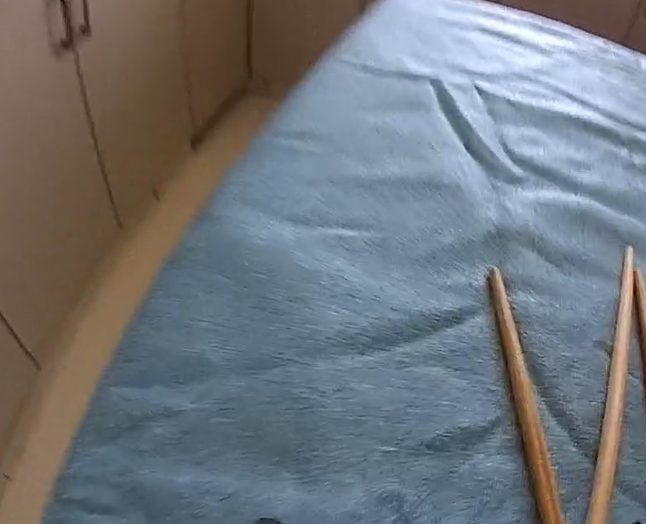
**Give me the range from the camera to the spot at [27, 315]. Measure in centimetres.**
The spot at [27, 315] sits about 92.4 centimetres away.

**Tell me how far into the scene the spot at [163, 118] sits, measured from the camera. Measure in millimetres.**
1287 millimetres from the camera.

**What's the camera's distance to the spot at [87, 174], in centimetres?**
Roughly 104.0 centimetres.

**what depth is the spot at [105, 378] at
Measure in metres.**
The spot at [105, 378] sits about 0.192 metres away.

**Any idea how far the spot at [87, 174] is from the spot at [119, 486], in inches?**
Around 40.1 inches, point to point.

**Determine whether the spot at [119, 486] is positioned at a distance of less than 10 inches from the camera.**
yes

